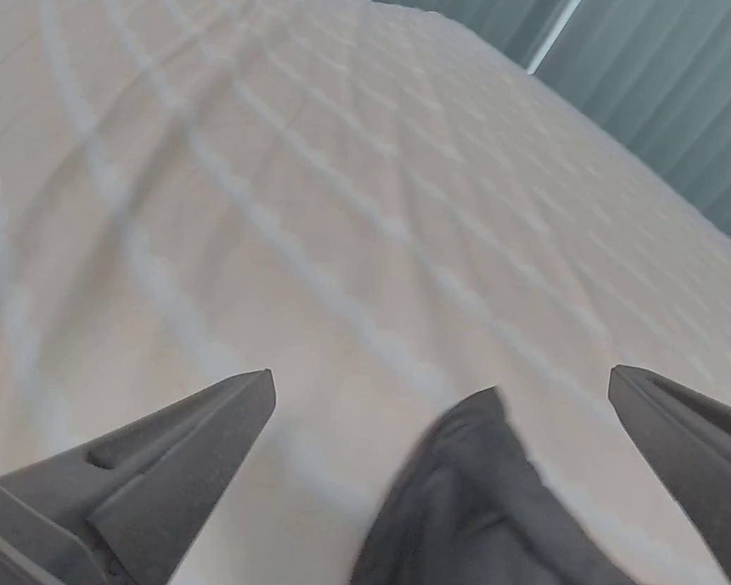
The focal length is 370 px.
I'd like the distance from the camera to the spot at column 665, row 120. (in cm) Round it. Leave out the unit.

87

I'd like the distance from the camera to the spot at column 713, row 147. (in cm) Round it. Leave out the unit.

81

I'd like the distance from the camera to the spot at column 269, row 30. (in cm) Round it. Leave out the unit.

38

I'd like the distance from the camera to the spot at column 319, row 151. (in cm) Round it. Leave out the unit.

29

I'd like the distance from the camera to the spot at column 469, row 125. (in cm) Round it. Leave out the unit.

43

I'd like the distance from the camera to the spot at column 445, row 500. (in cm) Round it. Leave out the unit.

17

